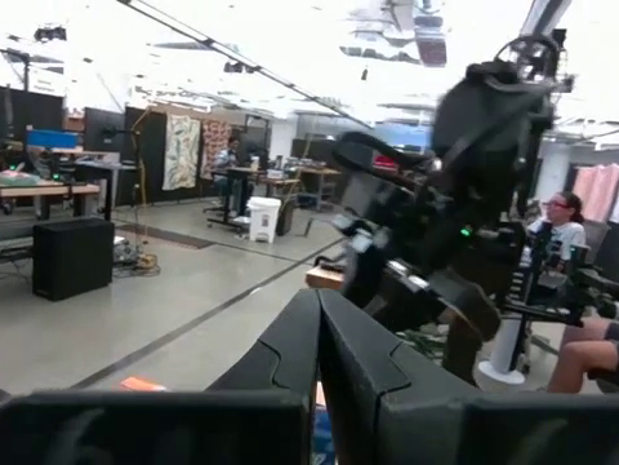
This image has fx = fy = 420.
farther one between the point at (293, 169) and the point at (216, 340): the point at (293, 169)
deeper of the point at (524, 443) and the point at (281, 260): the point at (281, 260)
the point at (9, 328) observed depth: 262 centimetres
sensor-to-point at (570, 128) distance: 459 centimetres
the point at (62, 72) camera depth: 457 centimetres
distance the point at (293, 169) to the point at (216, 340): 323 centimetres
